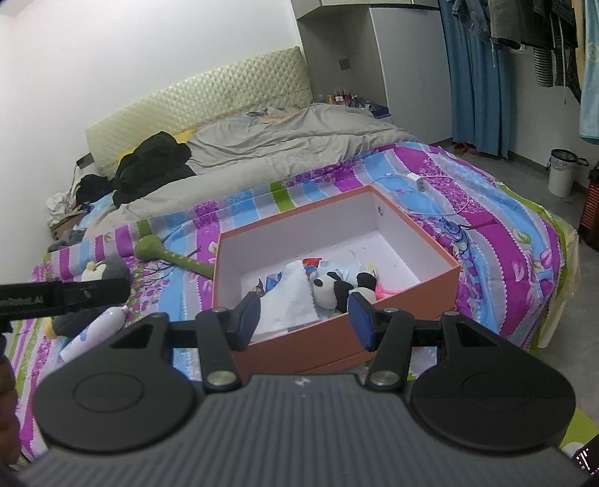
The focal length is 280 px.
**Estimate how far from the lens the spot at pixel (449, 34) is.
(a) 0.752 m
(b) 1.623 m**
b

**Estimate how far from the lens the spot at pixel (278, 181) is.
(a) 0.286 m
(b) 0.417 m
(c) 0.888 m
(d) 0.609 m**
c

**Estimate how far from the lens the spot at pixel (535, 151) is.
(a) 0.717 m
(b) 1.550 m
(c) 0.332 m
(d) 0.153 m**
b

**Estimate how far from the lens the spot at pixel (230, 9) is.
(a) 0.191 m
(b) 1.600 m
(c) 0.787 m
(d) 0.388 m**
b

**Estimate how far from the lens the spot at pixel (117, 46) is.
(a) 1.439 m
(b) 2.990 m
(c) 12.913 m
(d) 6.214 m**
a

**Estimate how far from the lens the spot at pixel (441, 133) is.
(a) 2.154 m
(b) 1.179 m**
a

